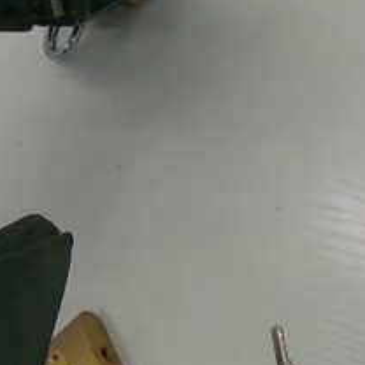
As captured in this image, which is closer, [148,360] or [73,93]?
[148,360]

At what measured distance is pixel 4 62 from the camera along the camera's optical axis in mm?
485

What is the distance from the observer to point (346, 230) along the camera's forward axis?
305 mm

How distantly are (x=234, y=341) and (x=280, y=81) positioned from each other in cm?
12.9

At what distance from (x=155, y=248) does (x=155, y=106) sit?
0.266 feet

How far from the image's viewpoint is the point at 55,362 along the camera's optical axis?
1.212 feet

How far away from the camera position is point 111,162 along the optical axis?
40.2 cm

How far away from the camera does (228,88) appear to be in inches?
14.31

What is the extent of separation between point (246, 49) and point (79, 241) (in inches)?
5.62

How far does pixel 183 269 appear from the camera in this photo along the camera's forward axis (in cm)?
35.3

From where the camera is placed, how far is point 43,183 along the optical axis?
1.413 ft

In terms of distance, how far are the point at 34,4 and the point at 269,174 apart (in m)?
0.141

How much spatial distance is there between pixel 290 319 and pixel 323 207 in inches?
2.09

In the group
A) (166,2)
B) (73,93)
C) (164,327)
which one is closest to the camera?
(164,327)

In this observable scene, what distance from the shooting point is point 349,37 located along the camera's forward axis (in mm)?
327

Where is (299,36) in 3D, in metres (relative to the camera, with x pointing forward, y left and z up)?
(0.345, -0.060, 0.075)

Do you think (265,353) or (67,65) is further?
(67,65)

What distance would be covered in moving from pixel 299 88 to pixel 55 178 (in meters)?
0.165

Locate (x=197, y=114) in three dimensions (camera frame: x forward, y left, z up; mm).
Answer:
(373, -9, 37)

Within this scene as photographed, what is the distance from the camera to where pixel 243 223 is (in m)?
0.338

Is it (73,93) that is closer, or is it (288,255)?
(288,255)

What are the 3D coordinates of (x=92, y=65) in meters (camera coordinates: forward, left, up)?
(0.431, 0.055, 0.072)

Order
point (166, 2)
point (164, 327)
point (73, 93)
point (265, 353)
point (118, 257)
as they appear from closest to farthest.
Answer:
point (265, 353)
point (164, 327)
point (118, 257)
point (166, 2)
point (73, 93)
